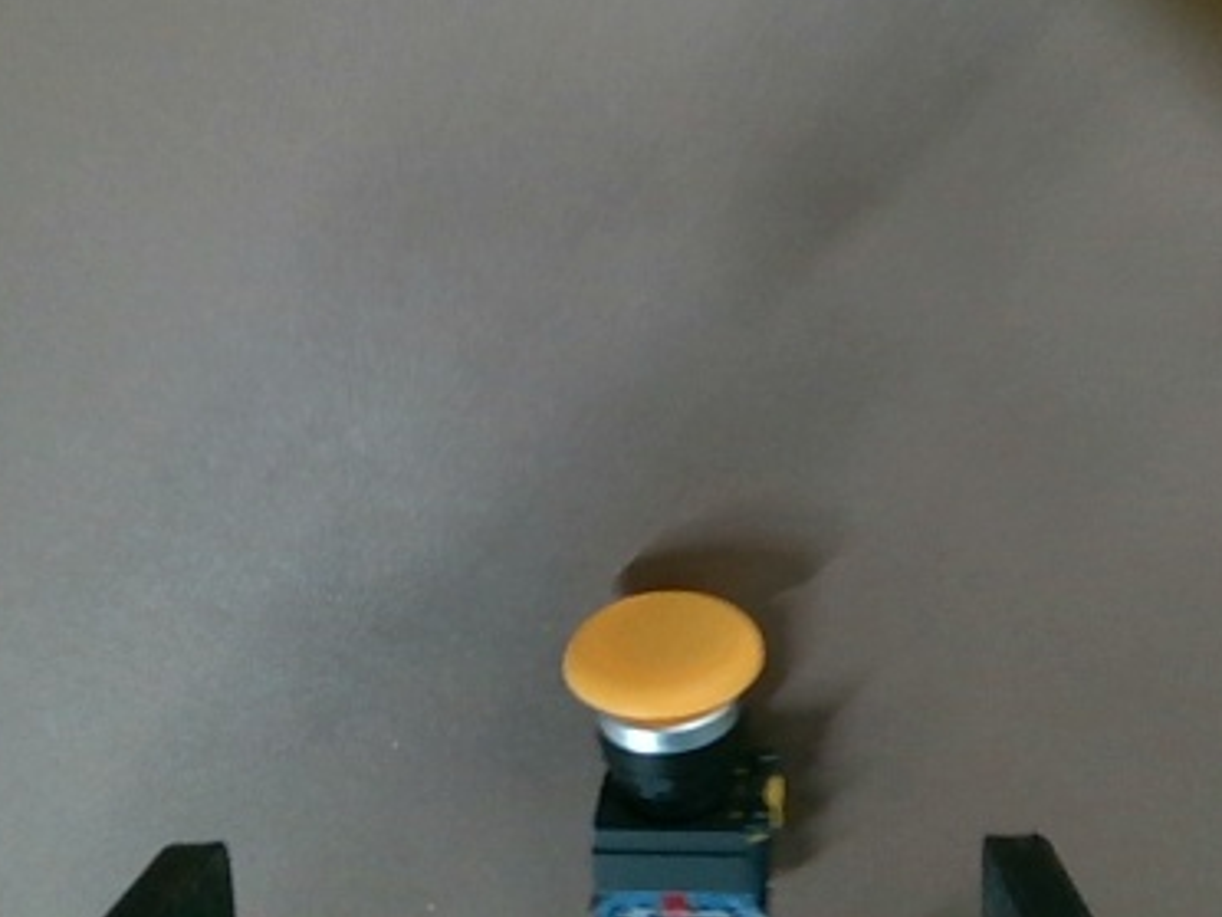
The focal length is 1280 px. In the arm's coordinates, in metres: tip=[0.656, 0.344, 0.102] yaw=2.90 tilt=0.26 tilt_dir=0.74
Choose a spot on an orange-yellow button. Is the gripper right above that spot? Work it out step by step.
Orange-yellow button: at (655, 658)
Spot straight below the gripper: (709, 526)
Offset right in the picture: about -0.008 m
Offset up in the picture: about -0.017 m
Picture right, in the arm's axes = (cos(yaw), sin(yaw)) = (cos(2.90), sin(2.90)) = (-0.971, 0.239)
Picture up, in the arm's axes = (-sin(yaw), cos(yaw)) = (-0.239, -0.971)
Move = offset right * picture right + offset up * picture up = -0.008 * (-0.971, 0.239) + (-0.017) * (-0.239, -0.971) = (0.012, 0.015) m
Goal = tip + move = (0.656, 0.344) + (0.012, 0.015) = (0.668, 0.359) m
Length of the move = sqrt(0.012^2 + 0.015^2) = 0.019 m
Lined up (within 0.02 m)? 0.019 < 0.02, so yes
